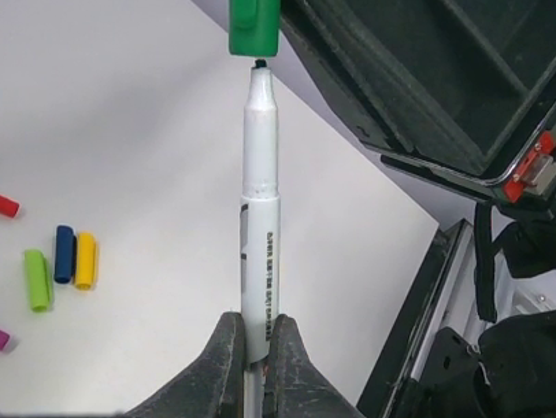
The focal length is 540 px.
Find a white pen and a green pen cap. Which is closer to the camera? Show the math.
White pen: at (262, 204), depth ≈ 12.2 cm
Green pen cap: at (33, 259), depth ≈ 35.1 cm
Depths: 12.2 < 35.1
Closer to the camera: white pen
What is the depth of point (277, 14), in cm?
11.5
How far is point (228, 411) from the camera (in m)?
0.08
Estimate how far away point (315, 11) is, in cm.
11.4
